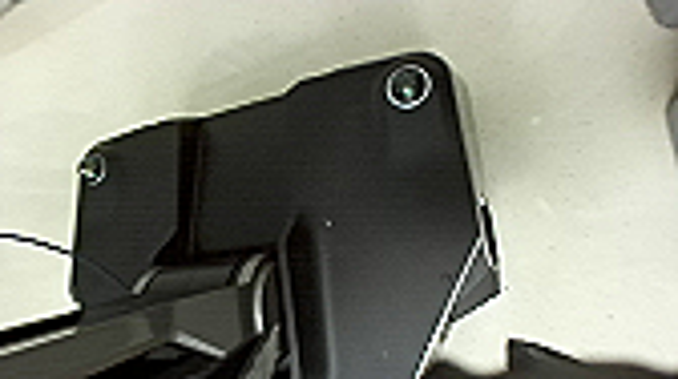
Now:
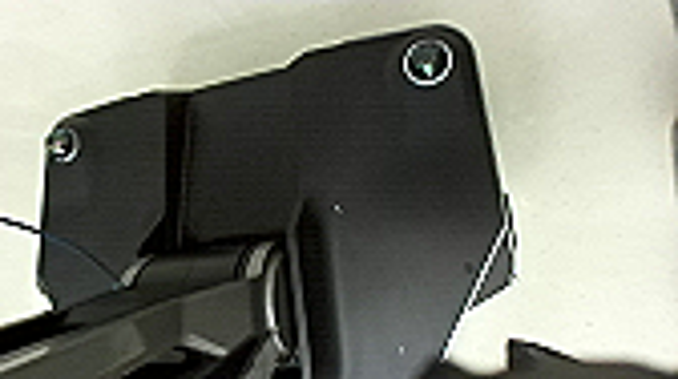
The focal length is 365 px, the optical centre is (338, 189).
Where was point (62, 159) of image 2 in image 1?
[92, 182]
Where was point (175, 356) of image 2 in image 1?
[169, 352]
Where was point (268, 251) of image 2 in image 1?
[260, 262]
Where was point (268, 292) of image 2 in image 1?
[256, 297]
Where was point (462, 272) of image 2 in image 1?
[440, 282]
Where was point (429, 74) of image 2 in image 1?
[409, 98]
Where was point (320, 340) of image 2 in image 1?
[310, 344]
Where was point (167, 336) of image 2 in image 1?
[163, 332]
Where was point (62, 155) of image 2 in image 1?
[93, 179]
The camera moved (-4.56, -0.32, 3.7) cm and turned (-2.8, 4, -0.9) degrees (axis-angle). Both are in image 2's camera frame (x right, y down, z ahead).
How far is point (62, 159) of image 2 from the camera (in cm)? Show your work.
Same point in image 1: (92, 182)
Lens distortion: small
Without the rotation = (92, 182) rotated by (2.8, -4, 0.9) degrees = (53, 159)
Shift in x = 53 - 62 = -9 px, too small to triangulate
Estimated depth ≈ 54.6 cm
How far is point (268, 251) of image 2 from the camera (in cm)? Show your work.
Same point in image 1: (260, 262)
Lens distortion: small
Without the rotation = (260, 262) rotated by (2.8, -4, 0.9) degrees = (233, 243)
Shift in x = 233 - 268 = -35 px
Pixels from centre = 233 - 338 = -105 px
Depth = (focal length · move right - pixels from centre · move ahead) / shift = (365 · (-4.56) - (-105) · 3.7) / (-35) = (-1664.4 - (-388.5)) / (-35) = -1275.9 / (-35) = 36.5 cm
